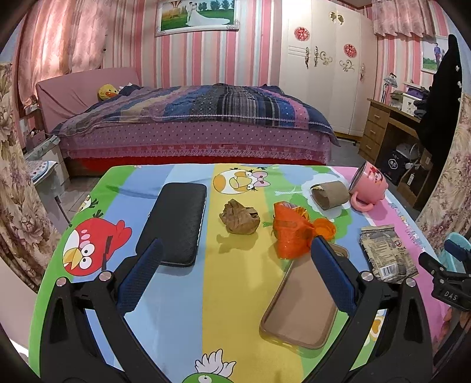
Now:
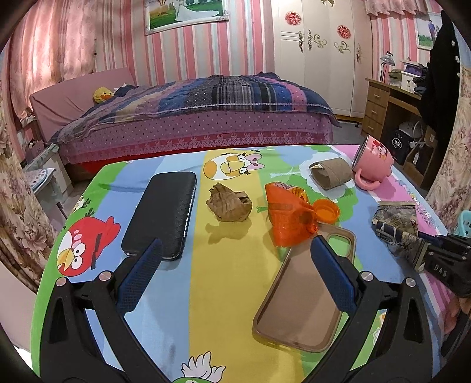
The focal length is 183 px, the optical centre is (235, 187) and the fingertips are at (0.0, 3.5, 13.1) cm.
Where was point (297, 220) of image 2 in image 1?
[300, 236]
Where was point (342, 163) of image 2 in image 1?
[340, 185]
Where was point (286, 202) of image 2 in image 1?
[292, 220]
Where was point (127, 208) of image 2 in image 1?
[137, 213]
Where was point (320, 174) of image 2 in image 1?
[320, 195]
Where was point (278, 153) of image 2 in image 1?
[283, 173]
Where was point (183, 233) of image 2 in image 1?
[196, 242]
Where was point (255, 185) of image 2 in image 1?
[261, 202]
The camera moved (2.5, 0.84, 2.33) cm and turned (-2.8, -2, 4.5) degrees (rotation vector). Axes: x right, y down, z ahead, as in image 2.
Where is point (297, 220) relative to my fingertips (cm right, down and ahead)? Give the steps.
Match in image 1: (300, 236)
Lens distortion: too large to triangulate
Depth ≈ 18.5 cm
Right of the camera ≈ 6.6 cm
Down from the camera ≈ 3.5 cm
Offset = (right, down, depth) − fingertips = (6.6, 3.5, 18.5) − (0.0, 3.5, 13.1) = (6.6, 0.0, 5.4) cm
Is that point where the fingertips would close? no
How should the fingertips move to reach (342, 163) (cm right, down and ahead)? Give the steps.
Match in image 1: (340, 185)
Lens distortion: too large to triangulate
Depth ≈ 26.1 cm
Right of the camera ≈ 17.6 cm
Down from the camera ≈ -4.0 cm
Offset = (right, down, depth) − fingertips = (17.6, -4.0, 26.1) − (0.0, 3.5, 13.1) = (17.6, -7.5, 13.0) cm
Is that point where the fingertips would close? no
